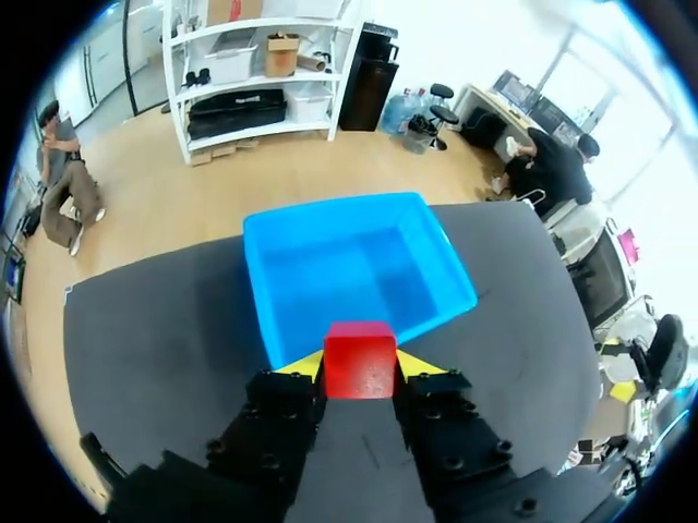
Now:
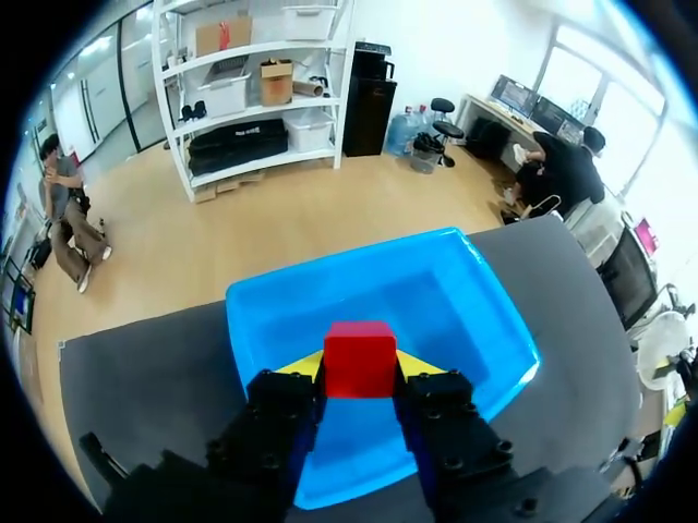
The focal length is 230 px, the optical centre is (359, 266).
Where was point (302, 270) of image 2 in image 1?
[298, 211]
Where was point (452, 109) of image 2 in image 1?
[450, 95]
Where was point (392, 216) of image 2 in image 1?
[379, 190]
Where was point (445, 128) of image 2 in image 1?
[441, 112]
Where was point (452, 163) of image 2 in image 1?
[444, 147]
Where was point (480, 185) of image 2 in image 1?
[469, 171]
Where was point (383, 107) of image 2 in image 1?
[382, 87]
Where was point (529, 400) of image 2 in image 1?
[477, 348]
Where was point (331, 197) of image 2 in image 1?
[322, 168]
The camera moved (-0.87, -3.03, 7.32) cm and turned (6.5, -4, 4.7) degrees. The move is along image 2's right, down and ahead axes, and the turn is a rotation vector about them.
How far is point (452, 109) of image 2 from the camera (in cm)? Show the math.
In image 1: (450, 95)
Lens distortion: too large to triangulate
Depth ≈ 162.0 cm
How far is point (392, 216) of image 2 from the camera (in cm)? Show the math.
In image 1: (379, 190)
Lens distortion: small
With the camera's turn undone = (379, 190) rotated by (-6.5, 4, -4.7) degrees = (389, 216)
Parallax in x = 389 - 392 = -3 px, too small to triangulate
Depth ≈ 139.7 cm
